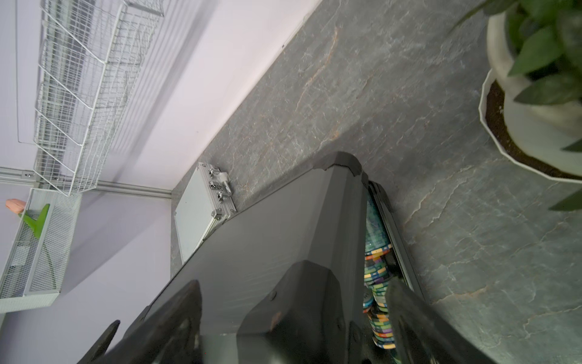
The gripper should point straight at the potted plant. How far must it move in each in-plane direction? 9.4 centimetres to the right, 9.2 centimetres up
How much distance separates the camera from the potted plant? 8.4 centimetres
